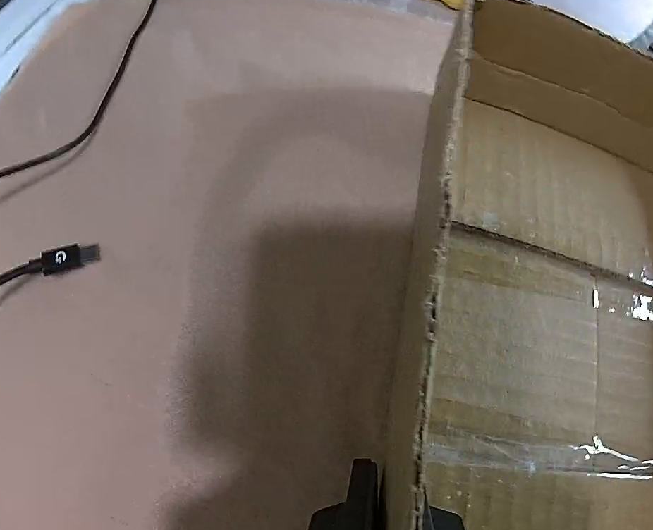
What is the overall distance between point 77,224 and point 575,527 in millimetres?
234

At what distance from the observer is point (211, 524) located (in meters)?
0.120

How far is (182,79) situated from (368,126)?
0.102 m

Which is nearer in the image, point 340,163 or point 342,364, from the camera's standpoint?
point 342,364

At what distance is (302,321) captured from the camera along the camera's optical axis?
0.498 feet

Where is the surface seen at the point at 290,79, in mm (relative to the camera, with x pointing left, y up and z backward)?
(20, 95, -207)

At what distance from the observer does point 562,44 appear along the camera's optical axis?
0.161 metres

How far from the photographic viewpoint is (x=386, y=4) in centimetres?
25.2

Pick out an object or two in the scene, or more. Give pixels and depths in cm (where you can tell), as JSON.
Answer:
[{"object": "cardboard box", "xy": [596, 330], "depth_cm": 14.5}, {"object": "black USB cable", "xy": [60, 260]}]

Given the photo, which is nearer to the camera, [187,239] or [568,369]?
[568,369]

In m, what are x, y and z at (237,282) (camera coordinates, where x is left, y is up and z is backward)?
(0.033, -0.006, -0.158)

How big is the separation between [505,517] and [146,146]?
212mm

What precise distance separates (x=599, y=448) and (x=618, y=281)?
0.241ft

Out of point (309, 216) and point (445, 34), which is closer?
point (309, 216)

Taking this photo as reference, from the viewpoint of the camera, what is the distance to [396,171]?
18.2 cm

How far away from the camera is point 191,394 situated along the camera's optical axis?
0.457 ft

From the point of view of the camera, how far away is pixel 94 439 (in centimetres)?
13.1

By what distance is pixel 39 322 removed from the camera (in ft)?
0.490
